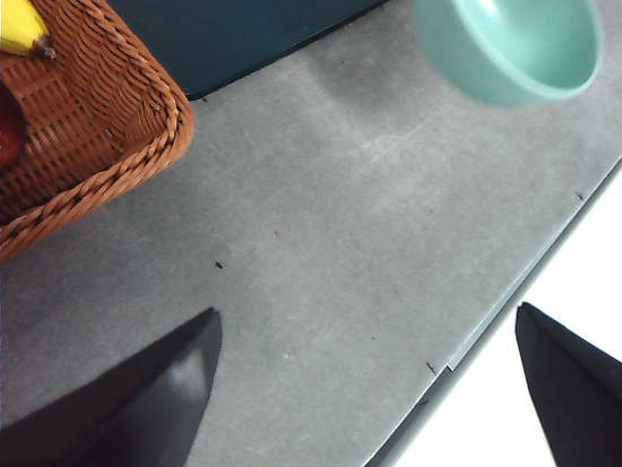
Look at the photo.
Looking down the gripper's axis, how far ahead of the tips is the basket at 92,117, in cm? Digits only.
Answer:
22
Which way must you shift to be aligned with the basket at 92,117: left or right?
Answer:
left
